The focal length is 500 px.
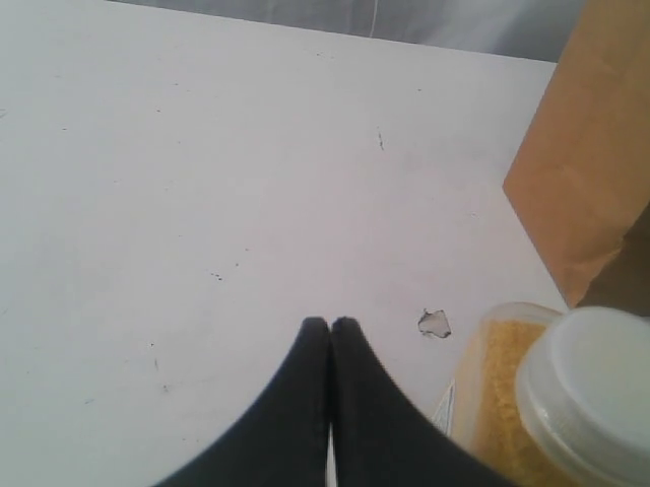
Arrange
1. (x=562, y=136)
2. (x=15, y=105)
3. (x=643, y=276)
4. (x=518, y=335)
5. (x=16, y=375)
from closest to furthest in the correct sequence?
(x=518, y=335)
(x=16, y=375)
(x=643, y=276)
(x=562, y=136)
(x=15, y=105)

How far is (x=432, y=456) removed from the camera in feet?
0.21

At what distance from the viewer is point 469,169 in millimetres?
459

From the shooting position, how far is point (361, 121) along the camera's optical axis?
19.87 inches

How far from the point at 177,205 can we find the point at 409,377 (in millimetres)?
206

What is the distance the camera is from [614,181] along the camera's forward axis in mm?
295

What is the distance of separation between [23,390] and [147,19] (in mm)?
511

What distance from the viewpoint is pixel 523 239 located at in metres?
0.39

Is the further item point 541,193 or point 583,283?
point 541,193

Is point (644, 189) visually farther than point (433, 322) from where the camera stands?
No

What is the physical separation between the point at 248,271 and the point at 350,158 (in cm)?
16.7

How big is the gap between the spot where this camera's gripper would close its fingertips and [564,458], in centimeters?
5.6

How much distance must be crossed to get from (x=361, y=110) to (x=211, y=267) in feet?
0.88

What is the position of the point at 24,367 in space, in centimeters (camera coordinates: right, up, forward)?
(-15.4, -7.6, 26.0)

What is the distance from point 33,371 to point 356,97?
39.9 cm

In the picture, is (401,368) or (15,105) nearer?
(401,368)

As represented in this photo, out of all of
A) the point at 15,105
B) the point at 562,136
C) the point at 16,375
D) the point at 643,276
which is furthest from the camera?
the point at 15,105

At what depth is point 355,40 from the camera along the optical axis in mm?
672

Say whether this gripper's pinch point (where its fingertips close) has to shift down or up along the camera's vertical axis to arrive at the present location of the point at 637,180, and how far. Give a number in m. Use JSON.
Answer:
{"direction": "up", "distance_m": 0.054}

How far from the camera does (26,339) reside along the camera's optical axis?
0.27m

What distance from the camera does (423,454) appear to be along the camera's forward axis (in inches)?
2.60

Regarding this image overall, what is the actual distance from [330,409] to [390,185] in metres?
0.34

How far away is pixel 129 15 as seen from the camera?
633 millimetres

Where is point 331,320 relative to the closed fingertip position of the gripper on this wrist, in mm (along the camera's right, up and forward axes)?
(3, -30, 188)

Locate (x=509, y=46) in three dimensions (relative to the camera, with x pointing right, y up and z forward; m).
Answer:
(0.281, 0.264, 0.763)

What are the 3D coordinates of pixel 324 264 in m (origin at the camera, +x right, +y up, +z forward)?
(0.001, -0.030, 0.344)

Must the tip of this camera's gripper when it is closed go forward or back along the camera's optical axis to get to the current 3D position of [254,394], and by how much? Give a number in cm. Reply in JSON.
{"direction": "forward", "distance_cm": 14.5}
